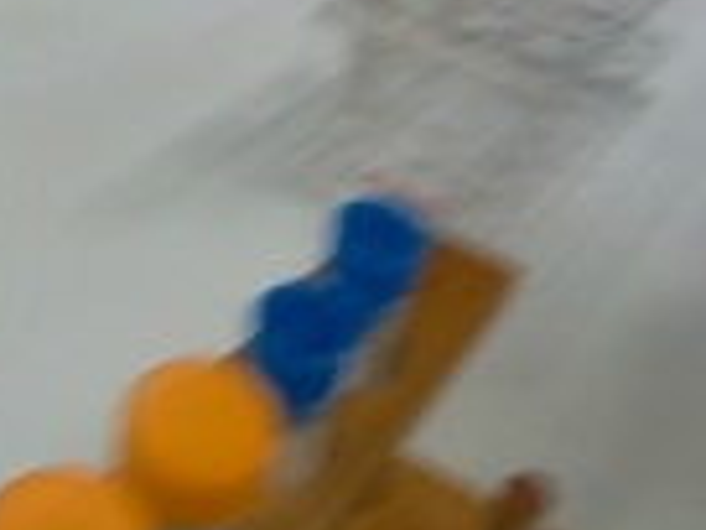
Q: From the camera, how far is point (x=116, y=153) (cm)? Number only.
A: 39.6
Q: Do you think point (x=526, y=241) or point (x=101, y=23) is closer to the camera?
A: point (x=526, y=241)
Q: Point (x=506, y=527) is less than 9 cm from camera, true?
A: no
